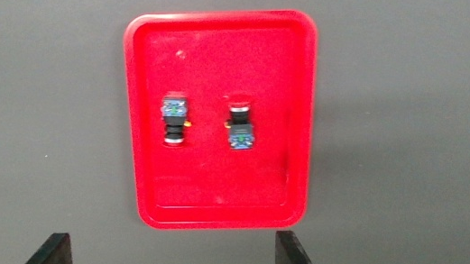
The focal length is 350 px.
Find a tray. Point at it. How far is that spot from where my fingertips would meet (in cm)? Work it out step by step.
Where the fingertips would meet: at (174, 254), depth ≈ 16.4 cm
Tray: at (220, 57), depth ≈ 51.5 cm
Forward = object depth - fingertip depth = 51.5 - 16.4 = 35.1 cm
Right of the fingertips ≈ 4.5 cm
Down from the fingertips ≈ -15.9 cm
Total distance = √(forward² + right² + down²) = √(35.1² + 4.5² + (-15.9)²) = 38.8 cm
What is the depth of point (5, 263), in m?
0.623
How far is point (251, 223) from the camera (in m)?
0.564
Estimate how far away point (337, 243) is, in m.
0.595
